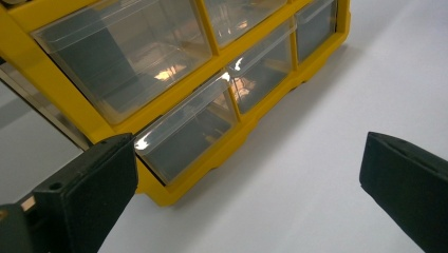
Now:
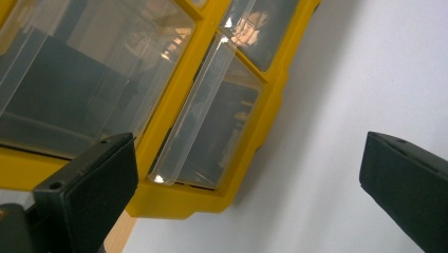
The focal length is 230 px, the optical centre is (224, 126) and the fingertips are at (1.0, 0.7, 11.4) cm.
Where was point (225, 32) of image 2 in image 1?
[229, 71]
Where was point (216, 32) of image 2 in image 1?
[222, 68]
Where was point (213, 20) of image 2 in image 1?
[224, 60]
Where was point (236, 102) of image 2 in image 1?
[211, 127]
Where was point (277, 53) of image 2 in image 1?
[255, 106]
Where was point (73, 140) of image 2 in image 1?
[84, 90]
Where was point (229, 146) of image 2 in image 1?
[190, 158]
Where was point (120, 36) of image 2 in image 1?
[147, 42]
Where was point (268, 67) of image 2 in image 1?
[245, 112]
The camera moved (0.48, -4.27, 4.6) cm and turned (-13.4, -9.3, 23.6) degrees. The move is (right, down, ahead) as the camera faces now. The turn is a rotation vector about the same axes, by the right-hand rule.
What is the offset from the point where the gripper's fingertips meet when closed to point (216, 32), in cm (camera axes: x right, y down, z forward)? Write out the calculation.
Same point in image 1: (222, 68)
Lens distortion: small
Without the rotation = (222, 68) rotated by (13.4, 9.3, -23.6) degrees = (223, 6)
Shift in y = 6 − 32 = -26 px
Pixels from centre = 6 − 126 = -120 px
Depth = (focal length × move down − pixels from centre × move ahead) ÷ shift = (230 × (-4.27) − (-120) × 4.6) ÷ (-26) = (-982.1 − (-552)) ÷ (-26) = -430.1 ÷ (-26) = 16.5 cm
Right of the camera = (x − centre x) × depth ÷ focal length = (216 − 224) × 16.5 ÷ 230 = -0.6 cm
Down from the camera = (y − centre y) × depth ÷ focal length = (32 − 126) × 16.5 ÷ 230 = -6.7 cm
Offset = (right, down, depth) − fingertips = (-0.6, -6.7, 16.5) − (1.0, 0.7, 11.4) = (-1.6, -7.4, 5.1) cm
Between the fingers? no
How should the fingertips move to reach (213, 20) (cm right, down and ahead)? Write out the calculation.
Same point in image 1: (224, 60)
Lens distortion: small
Without the rotation = (224, 60) rotated by (13.4, 9.3, -23.6) degrees = (221, -4)
Shift in y = -4 − 20 = -24 px
Pixels from centre = -4 − 126 = -130 px
Depth = (focal length × move down − pixels from centre × move ahead) ÷ shift = (230 × (-4.27) − (-130) × 4.6) ÷ (-24) = (-982.1 − (-598)) ÷ (-24) = -384.1 ÷ (-24) = 16.0 cm
Right of the camera = (x − centre x) × depth ÷ focal length = (213 − 224) × 16.0 ÷ 230 = -0.8 cm
Down from the camera = (y − centre y) × depth ÷ focal length = (20 − 126) × 16.0 ÷ 230 = -7.4 cm
Offset = (right, down, depth) − fingertips = (-0.8, -7.4, 16.0) − (1.0, 0.7, 11.4) = (-1.8, -8.1, 4.6) cm
Between the fingers? no
